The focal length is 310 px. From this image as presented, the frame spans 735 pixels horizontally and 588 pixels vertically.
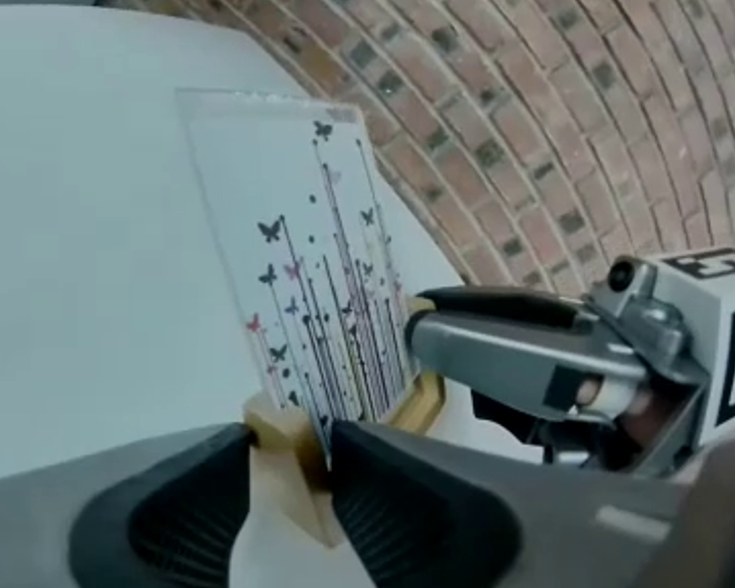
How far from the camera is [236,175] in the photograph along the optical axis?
0.085 metres

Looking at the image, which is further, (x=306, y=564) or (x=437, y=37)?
(x=437, y=37)

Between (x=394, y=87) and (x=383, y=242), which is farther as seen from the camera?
(x=394, y=87)

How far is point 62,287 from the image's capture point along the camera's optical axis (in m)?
0.097

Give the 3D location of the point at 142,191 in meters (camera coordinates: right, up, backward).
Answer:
(-0.137, 0.064, -0.153)

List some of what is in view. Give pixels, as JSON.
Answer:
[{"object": "printed clear panel", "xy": [314, 253]}]

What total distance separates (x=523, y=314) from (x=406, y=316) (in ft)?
0.253

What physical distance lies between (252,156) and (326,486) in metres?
0.116

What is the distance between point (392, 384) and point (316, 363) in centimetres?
4.5

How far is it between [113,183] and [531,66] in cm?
57.6

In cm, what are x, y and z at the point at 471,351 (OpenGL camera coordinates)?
(4.4, -2.4, -13.3)

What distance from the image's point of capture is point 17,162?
9.0 centimetres

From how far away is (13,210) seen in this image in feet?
0.278

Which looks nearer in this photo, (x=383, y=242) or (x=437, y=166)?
(x=383, y=242)

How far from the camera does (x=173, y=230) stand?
6.34 inches

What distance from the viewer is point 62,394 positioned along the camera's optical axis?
0.274 feet

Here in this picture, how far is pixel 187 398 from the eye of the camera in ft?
0.419

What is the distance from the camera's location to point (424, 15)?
1.281 feet
